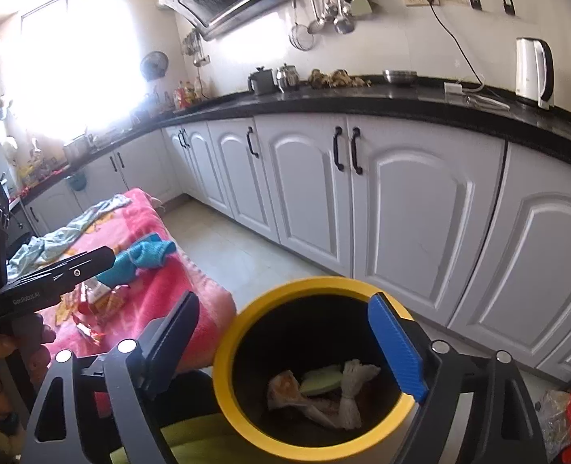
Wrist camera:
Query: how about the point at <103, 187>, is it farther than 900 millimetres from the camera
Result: Yes
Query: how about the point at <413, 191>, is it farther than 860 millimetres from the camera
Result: No
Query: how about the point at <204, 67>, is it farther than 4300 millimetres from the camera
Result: No
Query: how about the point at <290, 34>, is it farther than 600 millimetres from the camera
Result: Yes
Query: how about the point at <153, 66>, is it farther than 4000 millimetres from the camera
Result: No
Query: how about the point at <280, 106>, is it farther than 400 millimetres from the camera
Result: Yes
